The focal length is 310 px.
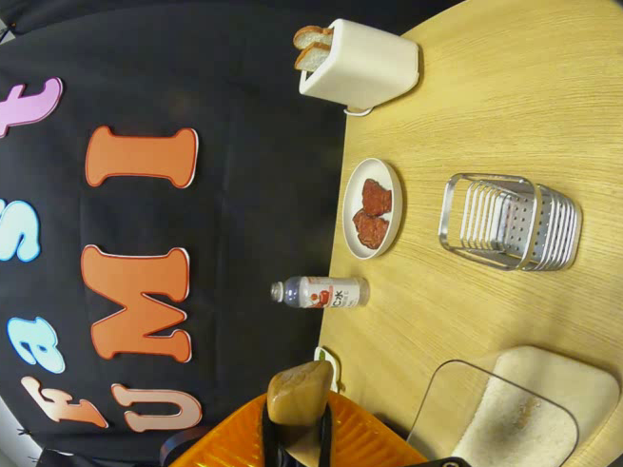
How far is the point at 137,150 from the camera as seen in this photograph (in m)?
0.63

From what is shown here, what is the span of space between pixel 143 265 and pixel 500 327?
2.458ft

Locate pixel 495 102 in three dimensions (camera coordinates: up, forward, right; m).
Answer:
(0.181, 0.279, 0.218)

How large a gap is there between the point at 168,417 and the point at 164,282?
0.57 meters

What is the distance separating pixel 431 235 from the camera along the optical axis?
41.2cm

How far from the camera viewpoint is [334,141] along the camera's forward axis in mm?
785

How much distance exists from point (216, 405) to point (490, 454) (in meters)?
0.87

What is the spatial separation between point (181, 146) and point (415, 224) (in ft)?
1.88

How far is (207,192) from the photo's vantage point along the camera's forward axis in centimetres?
70.6

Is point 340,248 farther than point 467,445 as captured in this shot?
Yes

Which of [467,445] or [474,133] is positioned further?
[474,133]

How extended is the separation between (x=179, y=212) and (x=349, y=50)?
55.6cm

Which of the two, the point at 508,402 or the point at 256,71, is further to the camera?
the point at 256,71

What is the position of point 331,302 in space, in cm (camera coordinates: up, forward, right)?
(-14.6, 54.7, 3.8)

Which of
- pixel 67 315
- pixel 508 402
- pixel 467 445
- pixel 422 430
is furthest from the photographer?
pixel 67 315

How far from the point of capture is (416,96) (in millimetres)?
441

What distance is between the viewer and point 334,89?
0.48 m

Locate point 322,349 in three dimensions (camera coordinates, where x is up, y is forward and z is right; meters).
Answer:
(-0.365, 0.781, 0.035)

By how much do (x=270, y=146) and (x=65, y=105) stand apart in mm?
605

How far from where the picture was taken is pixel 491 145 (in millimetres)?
295

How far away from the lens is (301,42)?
0.41 m

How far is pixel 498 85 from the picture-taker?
267mm

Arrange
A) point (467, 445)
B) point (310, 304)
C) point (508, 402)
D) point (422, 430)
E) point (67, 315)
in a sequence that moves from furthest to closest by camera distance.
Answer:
point (67, 315) → point (310, 304) → point (422, 430) → point (467, 445) → point (508, 402)
